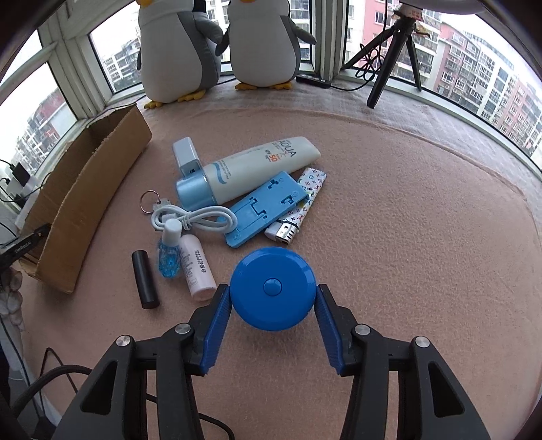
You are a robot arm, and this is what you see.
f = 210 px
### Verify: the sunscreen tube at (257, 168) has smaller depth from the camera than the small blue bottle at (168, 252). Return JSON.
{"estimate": false}

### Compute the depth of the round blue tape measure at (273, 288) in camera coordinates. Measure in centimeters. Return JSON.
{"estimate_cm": 10.8}

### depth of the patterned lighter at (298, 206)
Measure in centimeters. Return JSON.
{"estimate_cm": 17.3}

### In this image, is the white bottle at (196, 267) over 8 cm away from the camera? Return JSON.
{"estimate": true}

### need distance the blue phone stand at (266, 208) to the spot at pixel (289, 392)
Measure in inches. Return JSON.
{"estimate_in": 5.7}

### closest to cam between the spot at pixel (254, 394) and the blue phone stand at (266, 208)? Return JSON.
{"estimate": "spot at pixel (254, 394)"}

